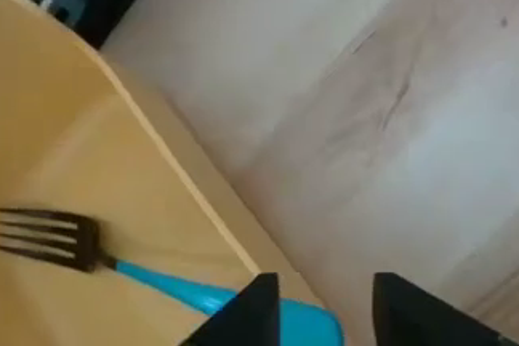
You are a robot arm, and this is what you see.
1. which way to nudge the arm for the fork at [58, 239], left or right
left
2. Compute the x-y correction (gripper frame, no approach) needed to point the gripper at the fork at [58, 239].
left: 4.5 in, then down: 1.6 in
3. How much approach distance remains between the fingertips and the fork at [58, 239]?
about 4.9 in
